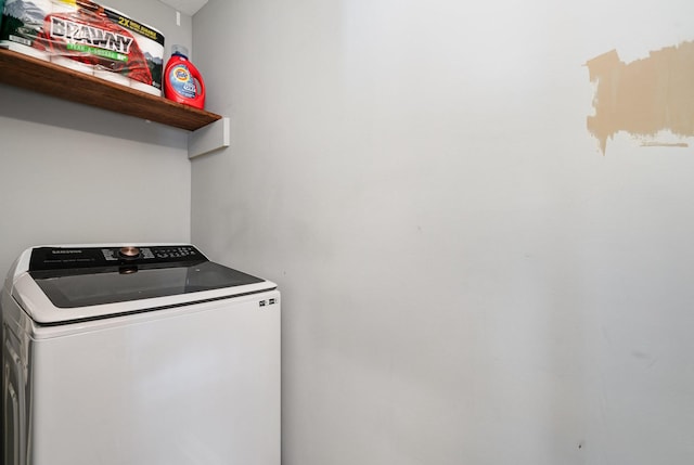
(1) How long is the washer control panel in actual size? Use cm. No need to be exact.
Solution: About 51cm
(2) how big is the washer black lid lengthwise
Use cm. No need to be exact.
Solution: About 64cm
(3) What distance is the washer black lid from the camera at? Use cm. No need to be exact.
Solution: About 93cm
